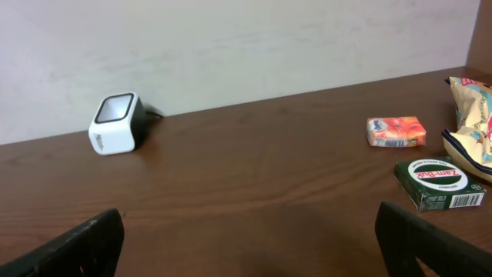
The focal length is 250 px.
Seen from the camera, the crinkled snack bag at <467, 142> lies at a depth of 0.293 m.
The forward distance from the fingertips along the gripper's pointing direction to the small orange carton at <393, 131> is 0.285 m.
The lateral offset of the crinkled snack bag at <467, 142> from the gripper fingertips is 0.264 m right.
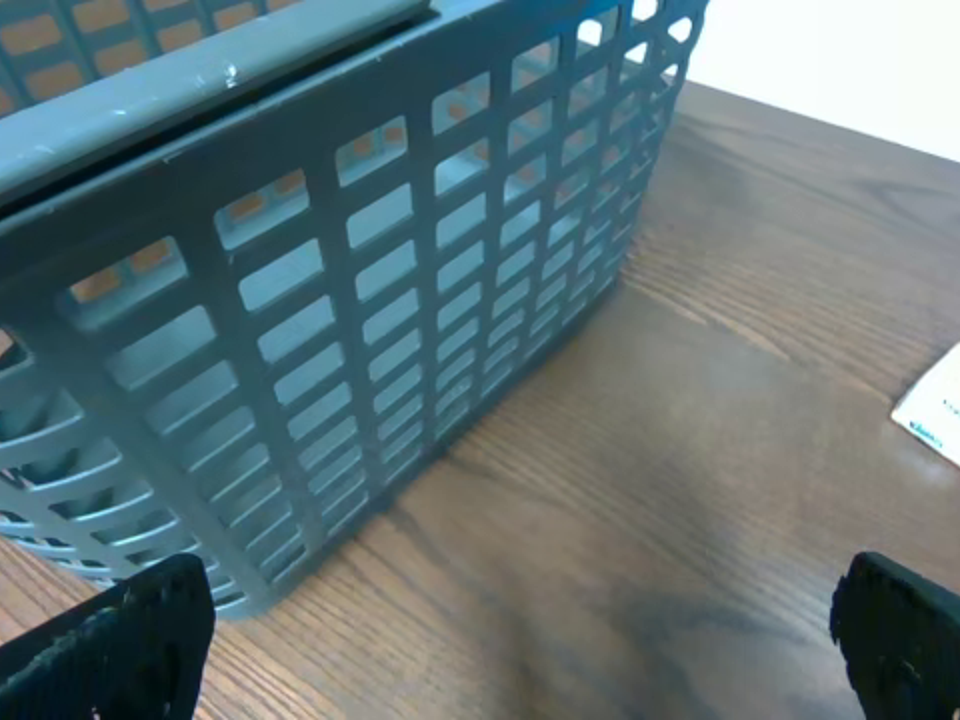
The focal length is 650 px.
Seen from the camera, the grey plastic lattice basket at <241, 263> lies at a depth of 0.165 m.
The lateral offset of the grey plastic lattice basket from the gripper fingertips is 0.070 m left.
